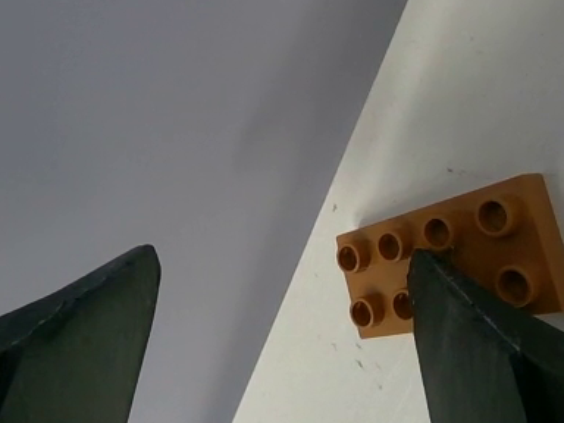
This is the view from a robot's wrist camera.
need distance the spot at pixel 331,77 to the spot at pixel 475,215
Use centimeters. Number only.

6.8

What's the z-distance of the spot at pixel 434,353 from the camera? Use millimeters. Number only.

123

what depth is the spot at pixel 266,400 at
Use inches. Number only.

8.3

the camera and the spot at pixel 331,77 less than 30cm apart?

Yes.

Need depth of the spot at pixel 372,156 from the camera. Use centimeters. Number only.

16.4

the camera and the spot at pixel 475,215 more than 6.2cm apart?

Yes.

